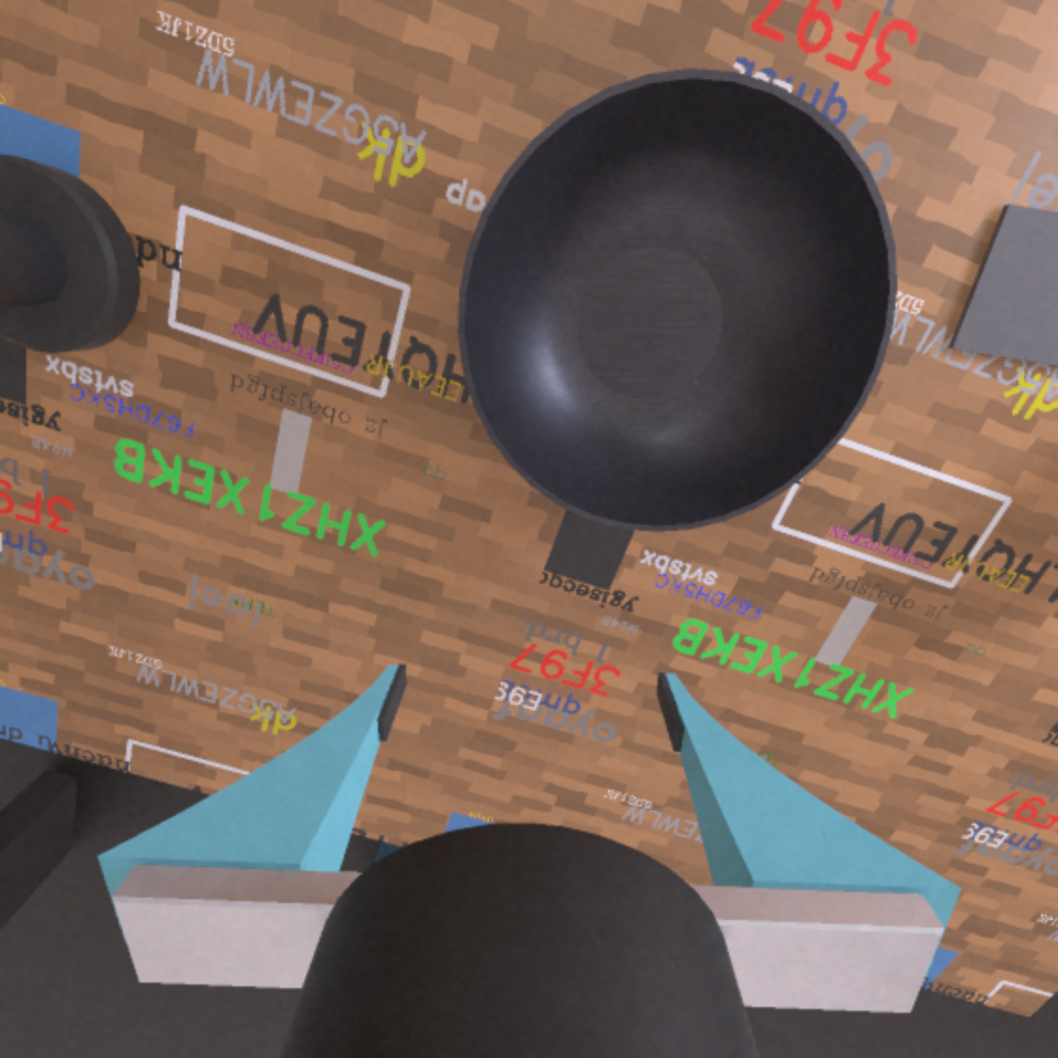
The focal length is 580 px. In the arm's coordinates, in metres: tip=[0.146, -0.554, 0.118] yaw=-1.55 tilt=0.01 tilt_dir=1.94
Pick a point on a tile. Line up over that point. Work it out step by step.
Tile: pixel (1015, 291)
Spot straight below the gripper: (542, 471)
Offset right in the image ≈ 0.234 m
Offset up in the image ≈ 0.101 m
Image right, in the arm's axes = (cos(yaw), sin(yaw)) = (cos(-1.55), sin(-1.55)) = (0.021, -1.000)
Image up, in the arm's axes = (-sin(yaw), cos(yaw)) = (1.000, 0.021)
Move = offset right × image right + offset up × image up = 0.234 × (0.021, -1.000) + 0.101 × (1.000, 0.021) = (0.106, -0.232) m
Target = tip + move = (0.146, -0.554) + (0.106, -0.232) = (0.252, -0.786) m
Length of the move = √(0.106² + (-0.232)²) = 0.255 m
Lined up to begin with (within 0.02 m)? 0.255 ≥ 0.02, so no
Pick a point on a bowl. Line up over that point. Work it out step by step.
Bowl: pixel (677, 299)
Spot straight below the gripper: (542, 471)
Offset right in the image ≈ 0.067 m
Offset up in the image ≈ 0.095 m
Image right, in the arm's axes = (cos(yaw), sin(yaw)) = (cos(-1.55), sin(-1.55)) = (0.021, -1.000)
Image up, in the arm's axes = (-sin(yaw), cos(yaw)) = (1.000, 0.021)
Move = offset right × image right + offset up × image up = 0.067 × (0.021, -1.000) + 0.095 × (1.000, 0.021) = (0.096, -0.065) m
Target = tip + move = (0.146, -0.554) + (0.096, -0.065) = (0.242, -0.619) m
Length of the move = √(0.096² + (-0.065)²) = 0.116 m
Lined up to begin with (within 0.02 m)? 0.116 ≥ 0.02, so no
